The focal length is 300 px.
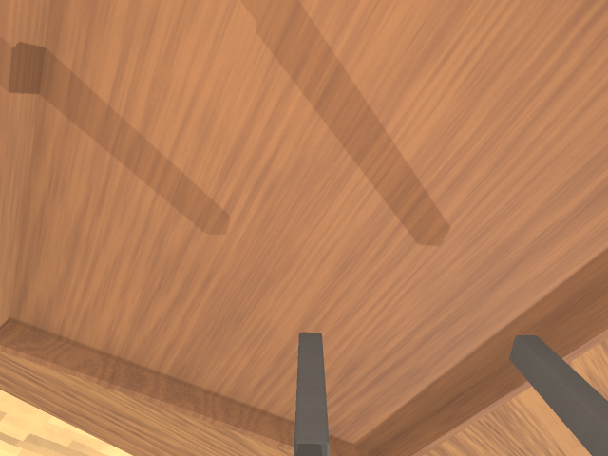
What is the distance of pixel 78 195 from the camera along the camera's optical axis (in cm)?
11.3

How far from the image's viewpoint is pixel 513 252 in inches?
4.64

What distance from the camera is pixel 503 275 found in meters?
0.123

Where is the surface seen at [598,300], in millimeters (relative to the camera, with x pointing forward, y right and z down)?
(127, 123, 30)

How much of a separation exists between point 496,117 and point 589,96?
0.086 feet

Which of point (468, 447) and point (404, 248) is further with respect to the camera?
point (468, 447)

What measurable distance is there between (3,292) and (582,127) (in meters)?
0.228

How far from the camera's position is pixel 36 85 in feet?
0.308

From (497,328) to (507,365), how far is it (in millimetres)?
27

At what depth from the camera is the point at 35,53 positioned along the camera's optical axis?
0.088 m

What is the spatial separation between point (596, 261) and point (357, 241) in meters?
0.093

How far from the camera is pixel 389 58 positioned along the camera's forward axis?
8.8 centimetres

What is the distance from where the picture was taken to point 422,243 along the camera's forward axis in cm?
11.8

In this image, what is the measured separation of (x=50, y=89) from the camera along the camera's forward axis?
0.096 m

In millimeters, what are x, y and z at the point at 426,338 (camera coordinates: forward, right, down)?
(142, 57, 52)

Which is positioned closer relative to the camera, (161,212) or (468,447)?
(161,212)
